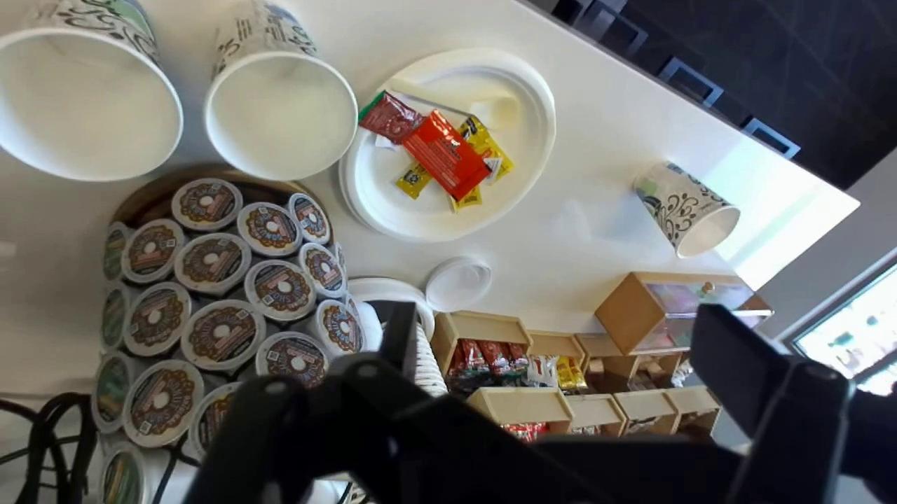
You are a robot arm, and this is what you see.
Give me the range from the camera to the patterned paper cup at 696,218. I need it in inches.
That's 23.2 inches.
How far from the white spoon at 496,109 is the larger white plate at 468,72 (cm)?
Somewhere around 5.8 centimeters.
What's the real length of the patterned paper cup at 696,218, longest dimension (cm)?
Maybe 12.1 centimeters.
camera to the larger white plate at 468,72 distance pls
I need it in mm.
I'd say 455 millimeters.
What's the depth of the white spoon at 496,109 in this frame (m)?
That's 0.501 meters.
